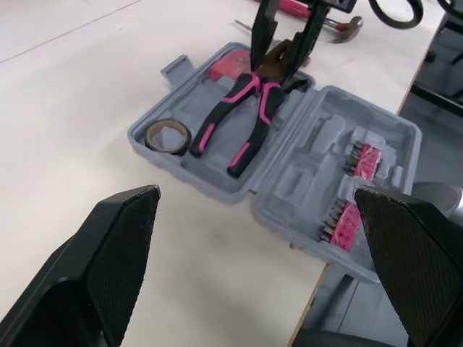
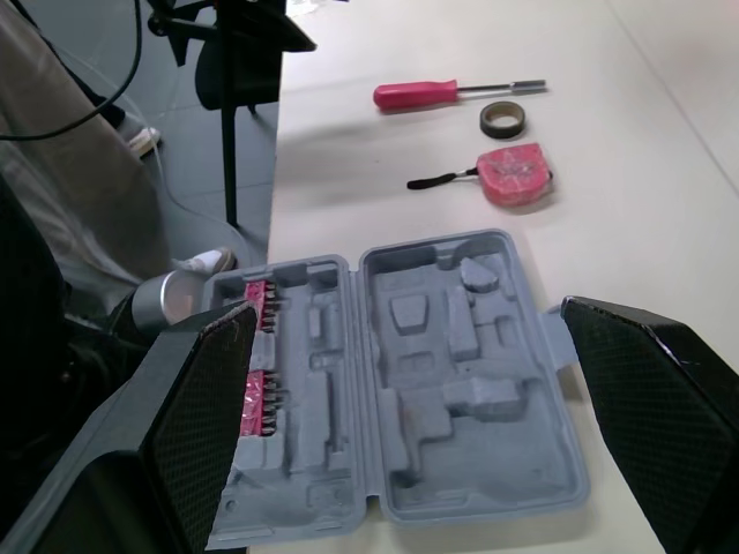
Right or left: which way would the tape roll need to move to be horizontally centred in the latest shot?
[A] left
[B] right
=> [A] left
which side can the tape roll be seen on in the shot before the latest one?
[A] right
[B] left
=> [B] left
